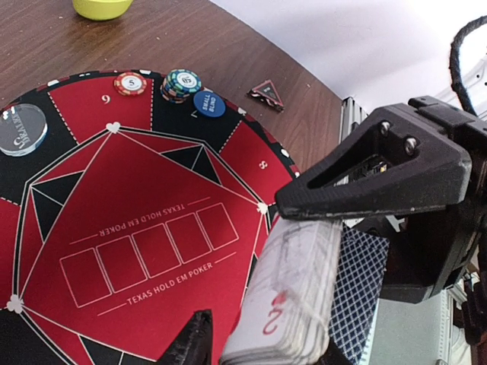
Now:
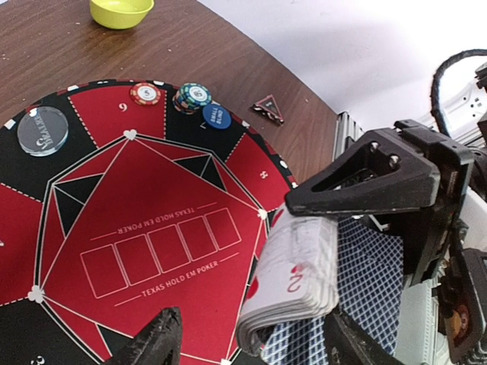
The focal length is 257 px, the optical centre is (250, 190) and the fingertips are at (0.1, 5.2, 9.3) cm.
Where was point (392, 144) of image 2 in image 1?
[407, 124]
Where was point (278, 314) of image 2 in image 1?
[255, 360]
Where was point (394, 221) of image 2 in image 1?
[413, 221]
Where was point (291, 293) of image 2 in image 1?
[266, 335]
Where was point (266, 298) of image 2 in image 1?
[242, 339]
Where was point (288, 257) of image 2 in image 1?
[273, 282]
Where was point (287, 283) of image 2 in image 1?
[265, 320]
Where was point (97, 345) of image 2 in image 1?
[80, 358]
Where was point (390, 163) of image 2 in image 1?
[407, 147]
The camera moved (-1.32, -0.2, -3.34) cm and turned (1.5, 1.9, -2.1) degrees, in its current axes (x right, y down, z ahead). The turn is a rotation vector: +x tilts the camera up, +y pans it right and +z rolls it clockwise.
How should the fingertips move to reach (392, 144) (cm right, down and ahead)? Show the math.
In image 1: (407, 124)
Lens distortion: too large to triangulate
Estimated depth ~ 13.2 cm
Right of the camera ~ 8.2 cm
Down from the camera ~ -2.6 cm
From the fingertips = (right, down, depth) - fingertips = (8.2, -2.6, 13.2) - (0.1, 5.2, 9.3) = (8.1, -7.8, 3.9) cm
Between the fingers? no
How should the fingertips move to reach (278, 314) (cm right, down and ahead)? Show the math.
In image 1: (255, 360)
Lens distortion: too large to triangulate
Estimated depth ~ 8.6 cm
Right of the camera ~ 1.0 cm
Down from the camera ~ 4.5 cm
From the fingertips = (right, down, depth) - fingertips = (1.0, 4.5, 8.6) - (0.1, 5.2, 9.3) = (0.9, -0.7, -0.7) cm
Between the fingers? yes
